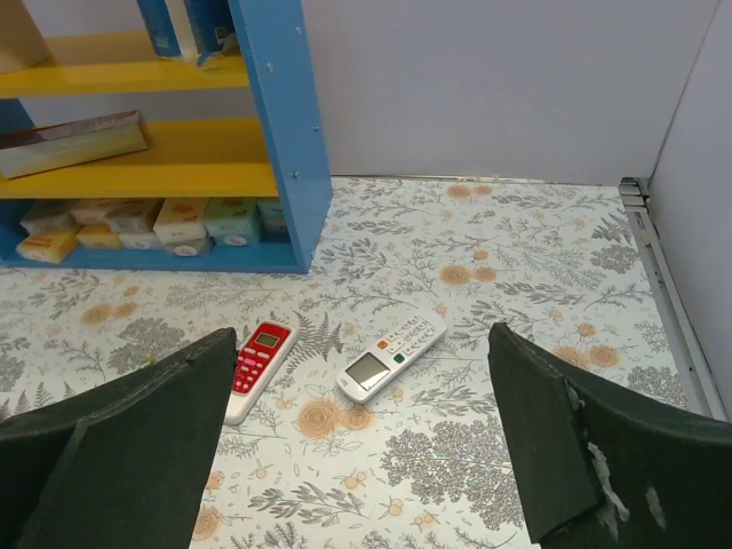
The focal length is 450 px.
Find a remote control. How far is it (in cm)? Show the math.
Pixel: (400, 348)
Opposite edges: (379, 338), (404, 370)
Size in the image = √((404 − 379)² + (370 − 338)²) = 41 px
Real size ≈ 4.7 cm
Depth = focal length × real size ÷ size in the image = 450 × 4.7 ÷ 41 = 51.6 cm
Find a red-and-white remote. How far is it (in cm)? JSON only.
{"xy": [265, 349], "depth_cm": 52.4}
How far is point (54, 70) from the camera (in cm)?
52.5
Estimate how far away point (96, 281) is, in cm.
66.7
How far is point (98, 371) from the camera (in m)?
0.545
